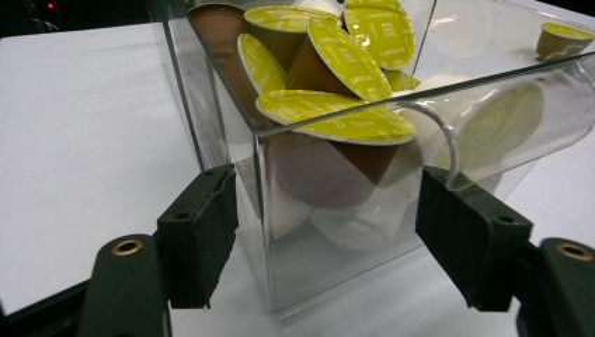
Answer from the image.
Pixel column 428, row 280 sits 23 cm from the camera.
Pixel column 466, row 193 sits 8 cm from the camera.
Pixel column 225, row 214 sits 9 cm from the camera.
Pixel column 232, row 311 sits 18 cm from the camera.
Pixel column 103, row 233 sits 20 cm from the camera.
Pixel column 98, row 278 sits 6 cm from the camera.
